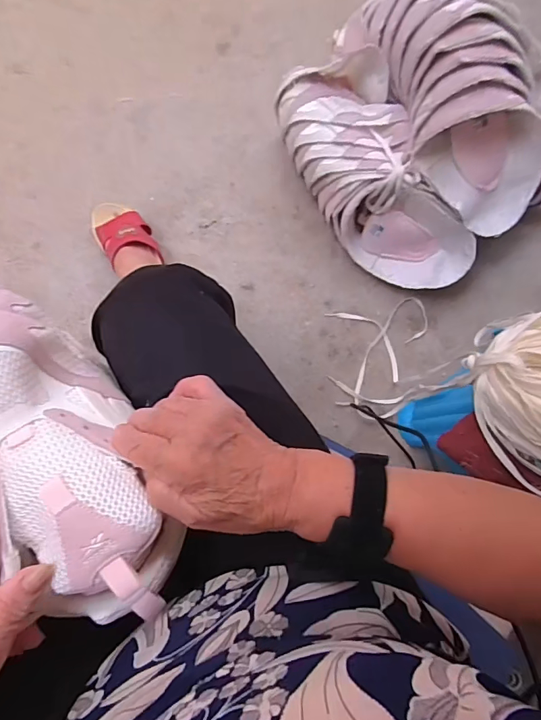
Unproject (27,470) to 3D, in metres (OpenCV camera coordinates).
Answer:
(-0.147, 0.068, 0.263)

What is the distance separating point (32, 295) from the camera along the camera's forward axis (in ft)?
2.532

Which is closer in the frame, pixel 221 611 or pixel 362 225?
pixel 221 611

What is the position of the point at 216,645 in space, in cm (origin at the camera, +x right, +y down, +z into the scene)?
(-3.4, 18.2, 26.3)

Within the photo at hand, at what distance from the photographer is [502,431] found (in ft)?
1.575

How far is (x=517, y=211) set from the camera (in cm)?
70.7

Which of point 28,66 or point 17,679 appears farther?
point 28,66

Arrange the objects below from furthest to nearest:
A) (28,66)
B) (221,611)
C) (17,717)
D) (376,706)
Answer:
(28,66) > (17,717) > (221,611) > (376,706)

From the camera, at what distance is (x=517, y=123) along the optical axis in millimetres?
669

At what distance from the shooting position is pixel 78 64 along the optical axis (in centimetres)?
86.4

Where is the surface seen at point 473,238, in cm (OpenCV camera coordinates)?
(32.5, -19.0, 72.3)

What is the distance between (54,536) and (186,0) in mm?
1033

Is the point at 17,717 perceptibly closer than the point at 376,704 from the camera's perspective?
No

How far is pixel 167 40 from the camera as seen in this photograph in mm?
890

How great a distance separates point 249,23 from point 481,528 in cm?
102.7

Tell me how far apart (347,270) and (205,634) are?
0.677 m

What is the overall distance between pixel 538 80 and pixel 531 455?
21.68 inches

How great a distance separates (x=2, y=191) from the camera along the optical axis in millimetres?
822

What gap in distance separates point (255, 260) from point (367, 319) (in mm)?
225

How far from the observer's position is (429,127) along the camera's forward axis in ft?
2.149

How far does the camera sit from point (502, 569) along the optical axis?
0.772 feet

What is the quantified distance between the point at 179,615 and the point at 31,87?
938 millimetres

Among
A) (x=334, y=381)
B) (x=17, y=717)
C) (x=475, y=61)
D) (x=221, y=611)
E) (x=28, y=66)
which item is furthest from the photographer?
(x=28, y=66)
